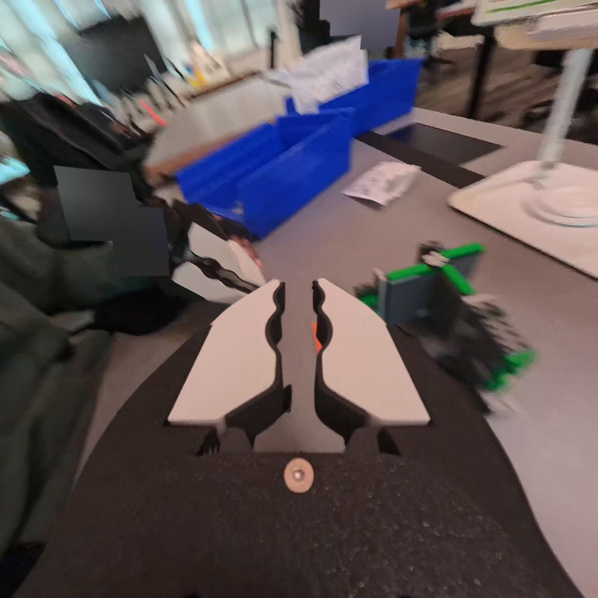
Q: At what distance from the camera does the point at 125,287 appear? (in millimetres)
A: around 376 millimetres
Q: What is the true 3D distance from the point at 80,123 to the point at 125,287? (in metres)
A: around 1.386 metres
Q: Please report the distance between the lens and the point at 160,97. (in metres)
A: around 4.335 metres
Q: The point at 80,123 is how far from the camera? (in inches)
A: around 46.8 inches
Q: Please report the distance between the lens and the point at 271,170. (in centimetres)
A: around 37.4 centimetres
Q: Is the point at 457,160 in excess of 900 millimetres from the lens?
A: no
